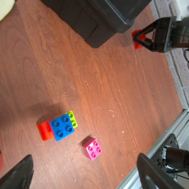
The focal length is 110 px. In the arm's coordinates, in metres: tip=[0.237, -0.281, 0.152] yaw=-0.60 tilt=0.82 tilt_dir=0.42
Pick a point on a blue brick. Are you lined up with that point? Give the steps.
Blue brick: pixel (61, 126)
Going straight down, the gripper lands at: (60, 141)
Error right in the image ≈ 0.001 m
Error up in the image ≈ 0.020 m
Image right, in the arm's axes = (cos(yaw), sin(yaw)) = (cos(-0.60), sin(-0.60)) = (0.825, -0.565)
Image up, in the arm's axes = (-sin(yaw), cos(yaw)) = (0.565, 0.825)
Move = error right · image right + error up · image up = 0.001 · (0.825, -0.565) + 0.020 · (0.565, 0.825) = (0.012, 0.016) m
New position = tip + move = (0.237, -0.281) + (0.012, 0.016) = (0.249, -0.265) m
Length of the move = √(0.012² + 0.016²) = 0.02000 m
Lined up (within 0.02 m)? 0.02000 ≥ 0.02, so no
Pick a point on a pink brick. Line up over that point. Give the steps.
Pink brick: pixel (92, 149)
Going straight down, the gripper lands at: (60, 141)
Error right in the image ≈ 0.083 m
Error up in the image ≈ -0.028 m
Image right, in the arm's axes = (cos(yaw), sin(yaw)) = (cos(-0.60), sin(-0.60)) = (0.825, -0.565)
Image up, in the arm's axes = (-sin(yaw), cos(yaw)) = (0.565, 0.825)
Move = error right · image right + error up · image up = 0.083 · (0.825, -0.565) + (-0.028) · (0.565, 0.825) = (0.053, -0.070) m
New position = tip + move = (0.237, -0.281) + (0.053, -0.070) = (0.290, -0.351) m
Length of the move = √(0.053² + (-0.070)²) = 0.088 m
Lined up before moving (within 0.02 m)? 0.088 ≥ 0.02, so no
